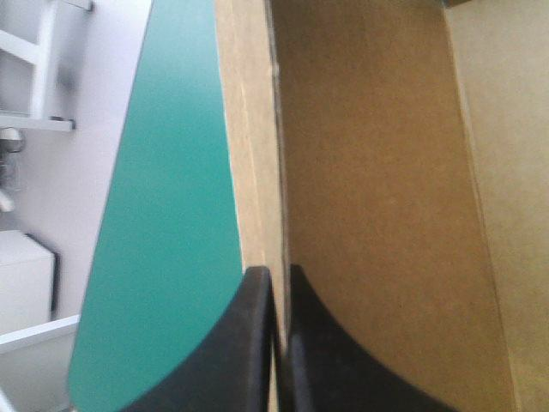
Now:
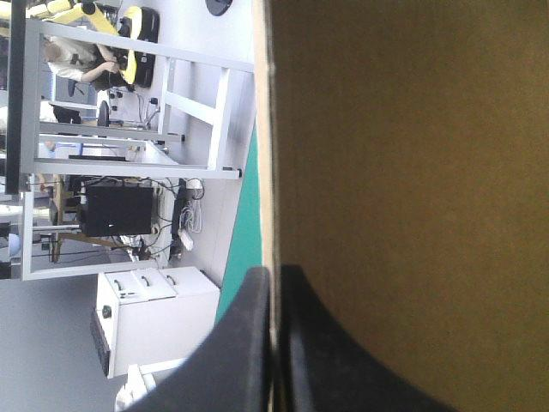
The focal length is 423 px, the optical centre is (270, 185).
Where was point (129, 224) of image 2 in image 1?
out of view
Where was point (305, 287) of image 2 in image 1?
on the gripper
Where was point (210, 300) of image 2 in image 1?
[43, 267]
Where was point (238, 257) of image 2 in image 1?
[120, 225]
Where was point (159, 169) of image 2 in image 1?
out of view
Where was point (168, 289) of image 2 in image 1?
out of view
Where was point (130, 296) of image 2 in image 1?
out of view
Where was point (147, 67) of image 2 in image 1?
out of view
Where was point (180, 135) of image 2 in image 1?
out of view
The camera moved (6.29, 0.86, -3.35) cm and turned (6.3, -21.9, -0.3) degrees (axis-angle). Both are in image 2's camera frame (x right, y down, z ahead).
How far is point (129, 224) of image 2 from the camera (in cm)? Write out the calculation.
Match in image 1: out of view, so can't triangulate
Estimated depth: about 314.9 cm
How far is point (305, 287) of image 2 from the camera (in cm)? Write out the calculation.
Match in image 1: it moves with the camera, so can't triangulate
Estimated depth: about 10.1 cm
